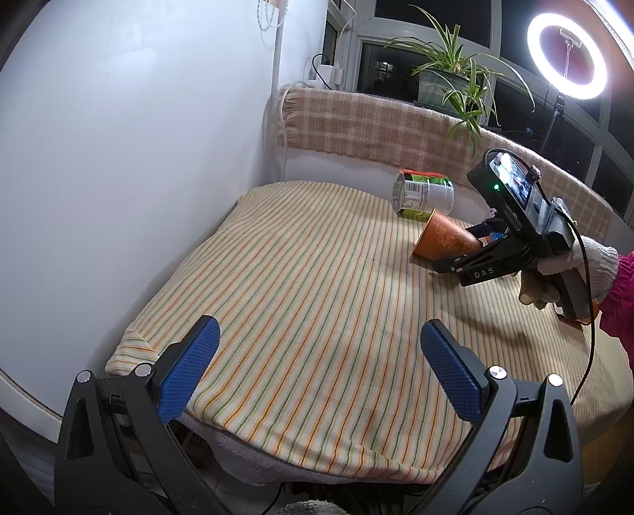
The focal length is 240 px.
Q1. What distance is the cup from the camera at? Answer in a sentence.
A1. The camera sees the cup at a depth of 0.278 m.

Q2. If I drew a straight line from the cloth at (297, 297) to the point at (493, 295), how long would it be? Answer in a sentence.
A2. From the cloth at (297, 297) to the point at (493, 295) it is 0.266 m.

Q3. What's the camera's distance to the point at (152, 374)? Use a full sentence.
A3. The distance from the camera to the point at (152, 374) comes out to 0.060 m.

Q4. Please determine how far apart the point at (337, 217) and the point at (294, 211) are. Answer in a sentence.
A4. The actual distance between the point at (337, 217) and the point at (294, 211) is close to 0.068 m.

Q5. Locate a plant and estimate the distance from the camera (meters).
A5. (455, 79), 0.395 m

